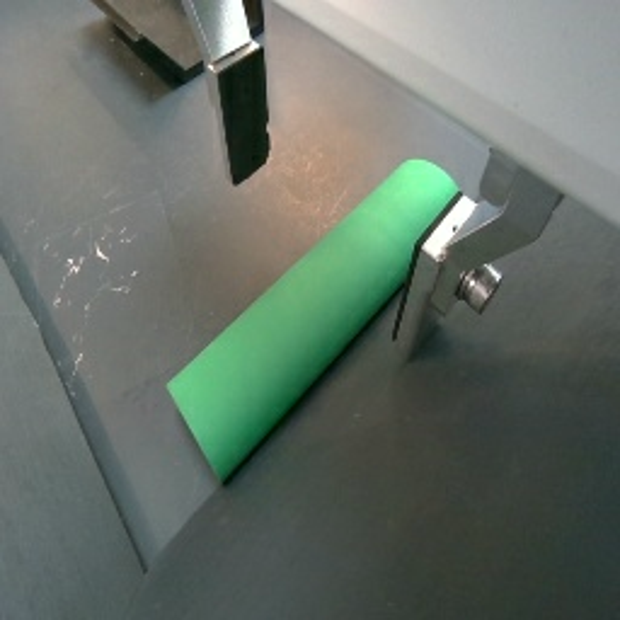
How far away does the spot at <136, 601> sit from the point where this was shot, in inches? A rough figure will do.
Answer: 5 inches
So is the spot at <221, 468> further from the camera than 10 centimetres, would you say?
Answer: Yes
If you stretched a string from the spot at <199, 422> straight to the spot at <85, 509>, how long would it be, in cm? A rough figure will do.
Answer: 5 centimetres
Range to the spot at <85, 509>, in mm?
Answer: 140 millimetres
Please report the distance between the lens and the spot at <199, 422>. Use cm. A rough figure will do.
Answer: 14 centimetres
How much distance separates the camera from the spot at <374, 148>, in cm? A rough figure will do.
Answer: 24 centimetres
